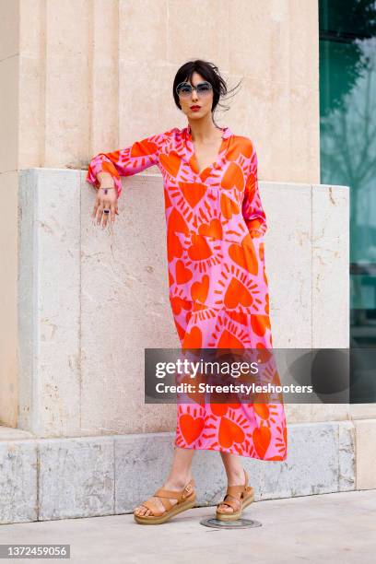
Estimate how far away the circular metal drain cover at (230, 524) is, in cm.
872.6
